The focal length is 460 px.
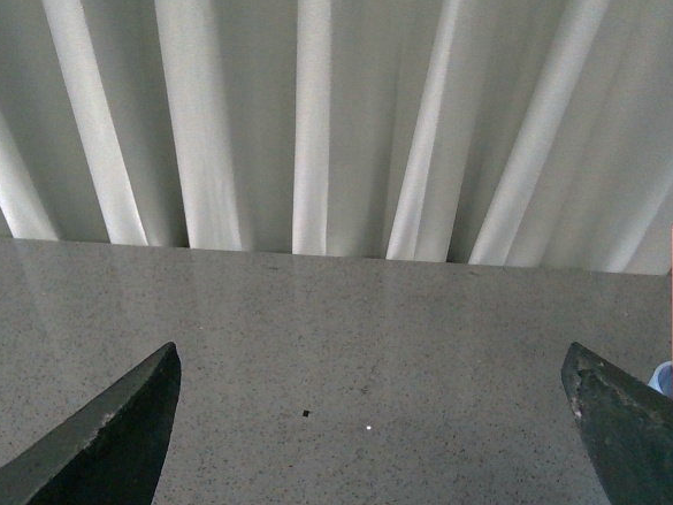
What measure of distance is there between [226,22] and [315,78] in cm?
11.2

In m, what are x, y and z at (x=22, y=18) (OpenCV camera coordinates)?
(-0.365, -0.271, 0.525)

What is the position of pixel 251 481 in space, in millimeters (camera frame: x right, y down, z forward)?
(-67, 182, 357)

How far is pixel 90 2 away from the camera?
473 millimetres

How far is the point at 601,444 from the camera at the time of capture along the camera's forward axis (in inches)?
3.40

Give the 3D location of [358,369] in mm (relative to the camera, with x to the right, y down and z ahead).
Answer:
(22, 120, 468)

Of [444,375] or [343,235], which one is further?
[343,235]

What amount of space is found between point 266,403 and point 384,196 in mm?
336

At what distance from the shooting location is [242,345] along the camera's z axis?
0.492m

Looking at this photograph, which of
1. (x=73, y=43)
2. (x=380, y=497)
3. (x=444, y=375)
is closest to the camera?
(x=380, y=497)

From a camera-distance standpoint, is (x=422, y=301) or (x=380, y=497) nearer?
(x=380, y=497)

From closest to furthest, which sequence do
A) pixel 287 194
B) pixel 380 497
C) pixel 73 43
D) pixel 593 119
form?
pixel 380 497
pixel 73 43
pixel 593 119
pixel 287 194

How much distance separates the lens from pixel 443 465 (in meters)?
0.377

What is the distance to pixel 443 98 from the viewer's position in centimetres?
51.3

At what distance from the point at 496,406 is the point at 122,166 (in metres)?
0.516

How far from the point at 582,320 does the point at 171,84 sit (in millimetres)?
558

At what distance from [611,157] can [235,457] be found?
0.556 meters

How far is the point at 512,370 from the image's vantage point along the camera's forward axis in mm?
475

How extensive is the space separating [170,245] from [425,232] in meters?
0.372

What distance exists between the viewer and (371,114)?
1.845ft

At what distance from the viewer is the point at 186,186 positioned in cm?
60.6

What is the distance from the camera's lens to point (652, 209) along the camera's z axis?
58.7 centimetres

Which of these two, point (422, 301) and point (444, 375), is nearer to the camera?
point (444, 375)
